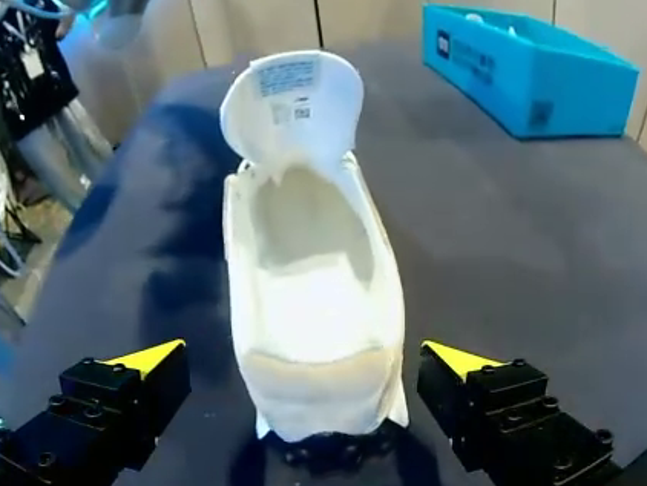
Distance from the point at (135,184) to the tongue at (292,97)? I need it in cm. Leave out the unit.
33.9
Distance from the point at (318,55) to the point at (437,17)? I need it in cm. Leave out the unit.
53.9
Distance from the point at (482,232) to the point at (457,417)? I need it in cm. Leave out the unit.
23.2
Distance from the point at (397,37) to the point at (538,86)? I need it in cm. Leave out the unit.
151.3
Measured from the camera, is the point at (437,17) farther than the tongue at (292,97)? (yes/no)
yes
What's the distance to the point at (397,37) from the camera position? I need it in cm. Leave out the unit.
150.3
